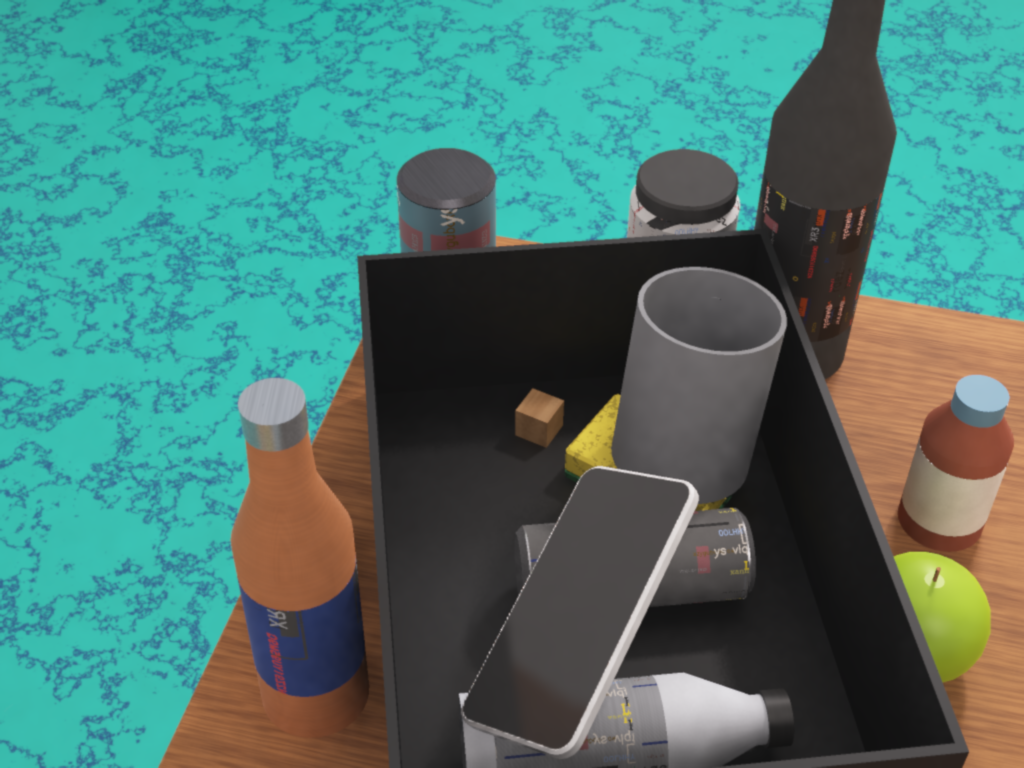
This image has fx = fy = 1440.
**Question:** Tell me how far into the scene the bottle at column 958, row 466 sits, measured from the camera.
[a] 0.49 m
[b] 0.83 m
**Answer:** b

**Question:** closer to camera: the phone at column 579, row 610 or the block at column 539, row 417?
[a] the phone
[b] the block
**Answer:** a

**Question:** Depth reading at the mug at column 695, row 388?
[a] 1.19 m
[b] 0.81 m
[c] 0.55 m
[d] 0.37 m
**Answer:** b

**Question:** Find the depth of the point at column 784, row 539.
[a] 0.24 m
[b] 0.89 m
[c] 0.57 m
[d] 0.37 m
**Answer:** b

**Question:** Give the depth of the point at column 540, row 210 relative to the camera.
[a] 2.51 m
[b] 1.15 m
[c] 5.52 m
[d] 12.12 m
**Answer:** a

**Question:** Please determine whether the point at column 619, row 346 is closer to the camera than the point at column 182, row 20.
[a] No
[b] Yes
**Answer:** b

